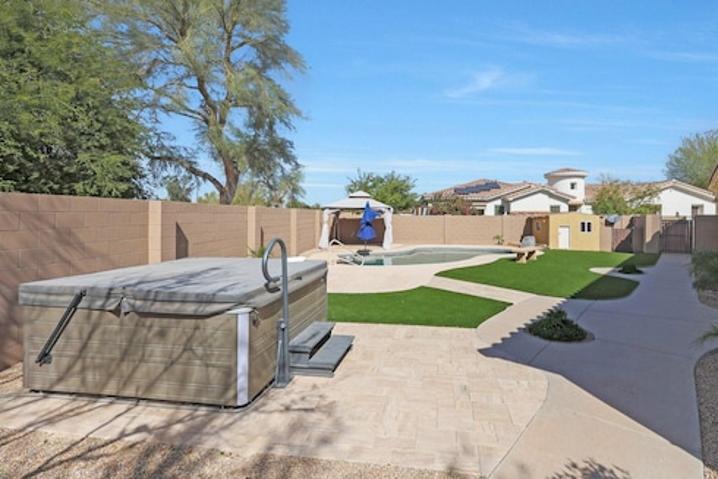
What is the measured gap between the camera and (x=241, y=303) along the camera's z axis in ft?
13.8

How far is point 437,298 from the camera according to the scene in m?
10.1

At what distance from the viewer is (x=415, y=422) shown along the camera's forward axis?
13.1 feet

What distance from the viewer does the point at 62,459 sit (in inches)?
142

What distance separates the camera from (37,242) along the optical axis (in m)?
6.00

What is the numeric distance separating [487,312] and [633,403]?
434 cm

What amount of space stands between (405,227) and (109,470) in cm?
2439

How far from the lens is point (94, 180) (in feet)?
33.1

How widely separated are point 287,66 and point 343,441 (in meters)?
20.8

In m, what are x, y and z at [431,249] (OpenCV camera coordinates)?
(3.83, 0.51, 23.52)

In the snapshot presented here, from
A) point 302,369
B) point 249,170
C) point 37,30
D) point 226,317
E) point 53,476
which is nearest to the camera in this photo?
point 53,476

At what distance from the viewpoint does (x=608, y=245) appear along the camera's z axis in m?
23.2

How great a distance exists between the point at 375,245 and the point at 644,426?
897 inches

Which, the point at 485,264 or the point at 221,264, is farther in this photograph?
the point at 485,264

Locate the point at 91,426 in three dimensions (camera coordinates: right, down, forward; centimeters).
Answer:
(-225, 158, 414)

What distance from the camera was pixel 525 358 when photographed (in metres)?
5.69

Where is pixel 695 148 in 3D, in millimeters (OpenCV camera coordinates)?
(30191, -8143, 38145)

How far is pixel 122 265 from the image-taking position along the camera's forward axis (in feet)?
25.4

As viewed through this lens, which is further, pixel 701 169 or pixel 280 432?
pixel 701 169

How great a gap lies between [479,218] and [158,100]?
1748 cm

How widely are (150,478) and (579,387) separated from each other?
3.96 m

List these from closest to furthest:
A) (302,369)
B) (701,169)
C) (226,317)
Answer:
(226,317) → (302,369) → (701,169)

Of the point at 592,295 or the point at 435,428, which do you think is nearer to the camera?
the point at 435,428
